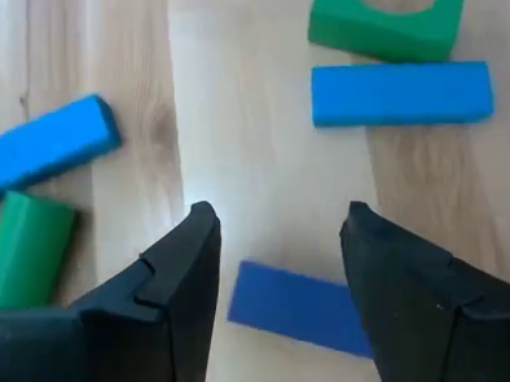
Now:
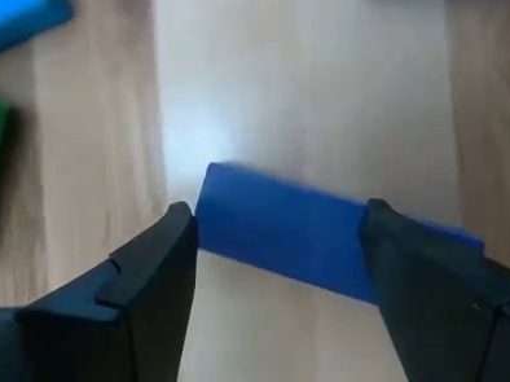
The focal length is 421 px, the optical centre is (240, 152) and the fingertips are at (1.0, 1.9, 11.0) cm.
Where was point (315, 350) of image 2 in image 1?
out of view
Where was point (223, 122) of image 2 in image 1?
[230, 216]
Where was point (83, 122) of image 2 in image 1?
[128, 217]
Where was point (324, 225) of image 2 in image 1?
[308, 295]
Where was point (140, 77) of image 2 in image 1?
[170, 183]
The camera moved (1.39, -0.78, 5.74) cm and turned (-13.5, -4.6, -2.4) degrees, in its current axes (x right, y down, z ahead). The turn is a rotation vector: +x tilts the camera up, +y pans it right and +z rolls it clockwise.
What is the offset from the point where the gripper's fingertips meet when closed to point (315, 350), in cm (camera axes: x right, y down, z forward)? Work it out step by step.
In image 1: out of view, so can't triangulate
Depth by eye ≈ 12.2 cm
Right of the camera = (x − centre x) × depth ÷ focal length = (315 − 240) × 12.2 ÷ 421 = 2.2 cm
Down from the camera = (y − centre y) × depth ÷ focal length = (350 − 152) × 12.2 ÷ 421 = 5.7 cm
From the fingertips = (right, down, depth) − fingertips = (2.2, 5.7, 12.2) − (1.0, 1.9, 11.0) = (1.2, 3.8, 1.2) cm
Between the fingers? no
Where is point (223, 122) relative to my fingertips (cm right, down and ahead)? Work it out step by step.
In image 1: (230, 216)
Lens distortion: small
Corrected for the turn = (230, 216) rotated by (13.5, 4.6, 2.4) degrees = (263, 116)
Shift in x = 263 − 223 = 40 px
Pixels from centre = 263 − 240 = 23 px
Depth = (focal length × move right − pixels from centre × move ahead) ÷ shift = (421 × 1.39 − 23 × 5.74) ÷ 40 = (585.19 − 132.02) ÷ 40 = 453.17 ÷ 40 = 11.3 cm
Right of the camera = (x − centre x) × depth ÷ focal length = (223 − 240) × 11.3 ÷ 421 = -0.5 cm
Down from the camera = (y − centre y) × depth ÷ focal length = (122 − 152) × 11.3 ÷ 421 = -0.8 cm
From the fingertips = (right, down, depth) − fingertips = (-0.5, -0.8, 11.3) − (1.0, 1.9, 11.0) = (-1.5, -2.7, 0.3) cm
Between the fingers? no
